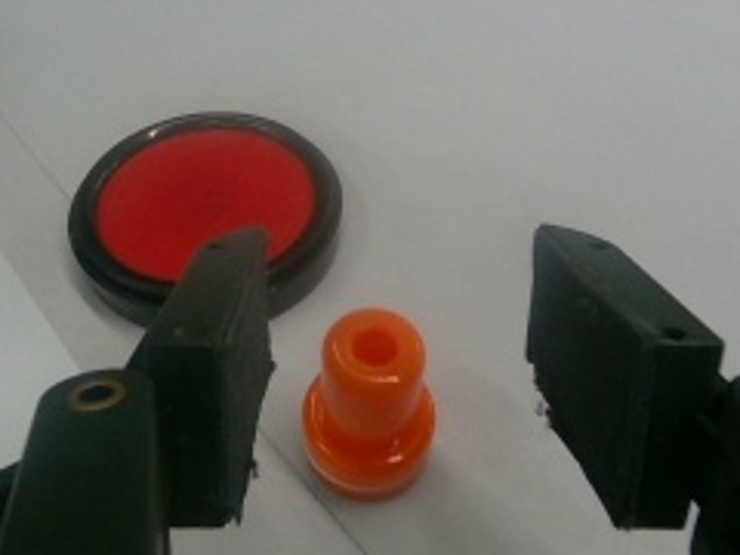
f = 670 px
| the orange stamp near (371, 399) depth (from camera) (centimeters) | 11.6 |
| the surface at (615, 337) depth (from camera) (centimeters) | 7.9 |
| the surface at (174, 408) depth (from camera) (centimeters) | 7.3 |
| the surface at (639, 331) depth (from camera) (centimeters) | 7.4 |
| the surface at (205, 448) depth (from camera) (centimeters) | 7.5 |
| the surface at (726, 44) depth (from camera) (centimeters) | 24.0 |
